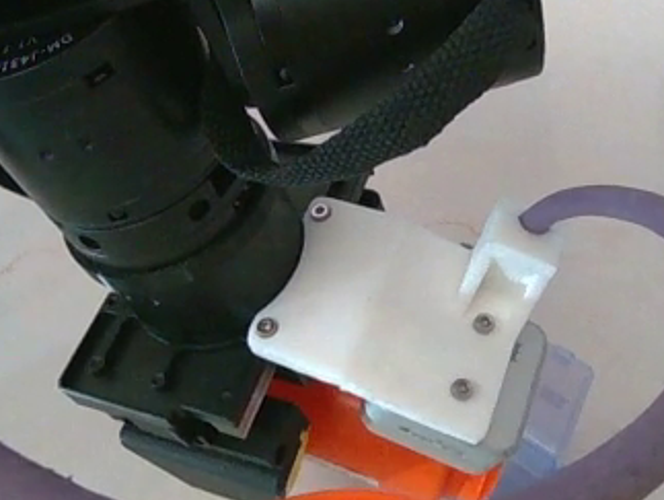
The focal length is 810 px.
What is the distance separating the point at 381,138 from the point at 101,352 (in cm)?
12.3

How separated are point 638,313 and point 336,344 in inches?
8.28

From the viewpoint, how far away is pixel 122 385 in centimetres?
22.9

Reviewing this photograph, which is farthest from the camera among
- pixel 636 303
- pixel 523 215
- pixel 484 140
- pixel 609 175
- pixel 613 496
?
pixel 484 140

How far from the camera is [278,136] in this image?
167 mm

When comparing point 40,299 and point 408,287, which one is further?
point 40,299

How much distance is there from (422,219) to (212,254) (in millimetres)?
264

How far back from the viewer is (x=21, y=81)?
150 millimetres

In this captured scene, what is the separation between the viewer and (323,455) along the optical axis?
0.919 ft

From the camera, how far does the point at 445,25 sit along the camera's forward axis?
153 mm

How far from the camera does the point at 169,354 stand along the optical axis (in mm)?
230

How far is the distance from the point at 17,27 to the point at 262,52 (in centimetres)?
4.6

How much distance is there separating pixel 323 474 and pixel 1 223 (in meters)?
0.323

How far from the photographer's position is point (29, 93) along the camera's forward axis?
15.3 cm

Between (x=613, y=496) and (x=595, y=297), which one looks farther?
(x=595, y=297)

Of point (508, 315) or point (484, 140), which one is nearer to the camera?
point (508, 315)

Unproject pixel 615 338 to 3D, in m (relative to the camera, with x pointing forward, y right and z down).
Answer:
(0.362, 0.128, 0.040)

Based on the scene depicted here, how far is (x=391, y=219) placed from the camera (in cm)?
23.1

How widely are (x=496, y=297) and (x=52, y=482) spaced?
16.1 centimetres

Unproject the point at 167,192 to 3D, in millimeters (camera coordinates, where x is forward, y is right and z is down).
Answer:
(182, -37, -13)

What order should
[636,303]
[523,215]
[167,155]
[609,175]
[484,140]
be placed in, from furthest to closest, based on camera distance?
[484,140] > [609,175] > [636,303] > [523,215] > [167,155]

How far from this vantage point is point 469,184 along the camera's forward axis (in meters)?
0.461

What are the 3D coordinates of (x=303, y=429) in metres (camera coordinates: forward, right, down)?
(0.246, -0.009, 0.054)
